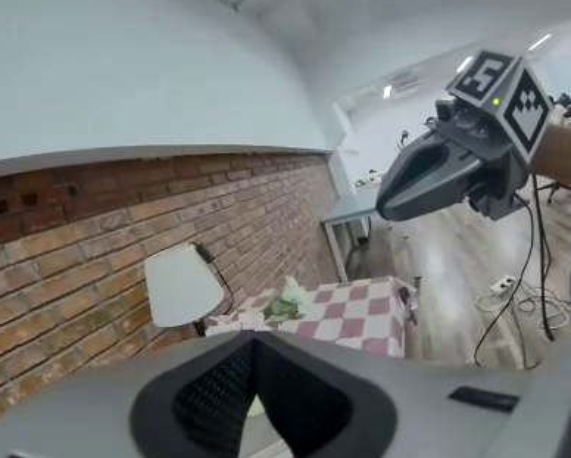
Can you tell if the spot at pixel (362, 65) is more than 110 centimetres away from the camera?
yes
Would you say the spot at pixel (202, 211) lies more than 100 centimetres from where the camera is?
no
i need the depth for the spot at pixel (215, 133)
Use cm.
The spot at pixel (215, 133) is at a depth of 77.9 centimetres.
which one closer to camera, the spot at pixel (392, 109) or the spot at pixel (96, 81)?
Looking at the spot at pixel (392, 109) and the spot at pixel (96, 81), the camera sits closer to the spot at pixel (96, 81).
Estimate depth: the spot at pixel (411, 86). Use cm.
The range from the camera to the spot at pixel (411, 86) is 399.1 centimetres.
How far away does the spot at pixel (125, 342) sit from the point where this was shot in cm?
The distance from the camera to the spot at pixel (125, 342) is 45.3 centimetres.
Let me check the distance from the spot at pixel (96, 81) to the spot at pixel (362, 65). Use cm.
The estimated distance from the spot at pixel (362, 65) to the spot at pixel (96, 81) is 316.2 centimetres.
